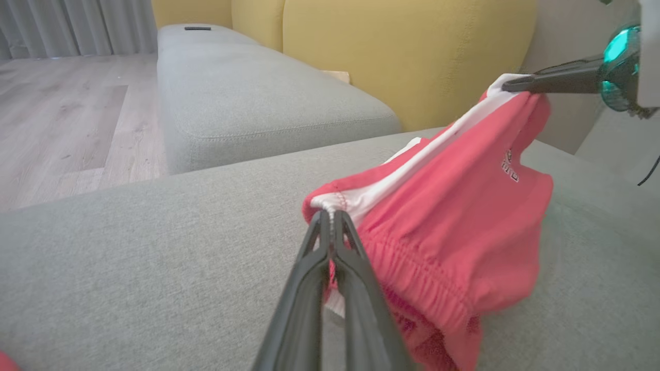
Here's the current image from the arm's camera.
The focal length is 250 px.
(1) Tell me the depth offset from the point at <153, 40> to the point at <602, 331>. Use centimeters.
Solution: -250 cm
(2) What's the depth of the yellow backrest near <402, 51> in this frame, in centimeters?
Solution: 68 cm
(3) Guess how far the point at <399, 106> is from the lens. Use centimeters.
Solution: 73 cm
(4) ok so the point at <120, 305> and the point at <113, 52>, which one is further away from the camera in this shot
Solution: the point at <113, 52>
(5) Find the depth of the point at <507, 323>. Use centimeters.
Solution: 17 cm
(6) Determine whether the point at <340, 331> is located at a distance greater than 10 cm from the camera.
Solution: yes
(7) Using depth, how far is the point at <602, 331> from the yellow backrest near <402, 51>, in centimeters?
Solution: 71 cm
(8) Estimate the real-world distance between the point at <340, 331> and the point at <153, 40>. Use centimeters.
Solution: 365 cm
